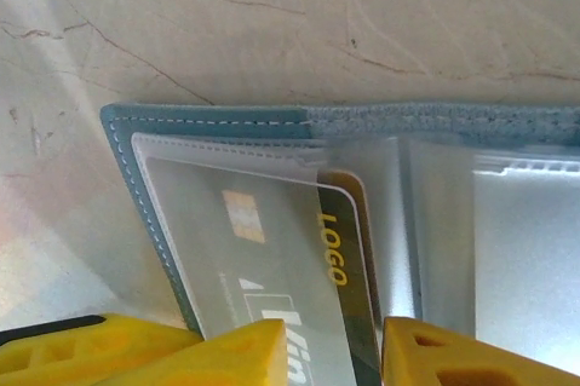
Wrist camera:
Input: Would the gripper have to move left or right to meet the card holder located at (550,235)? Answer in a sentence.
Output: To reach the card holder located at (550,235), the hand has to go right.
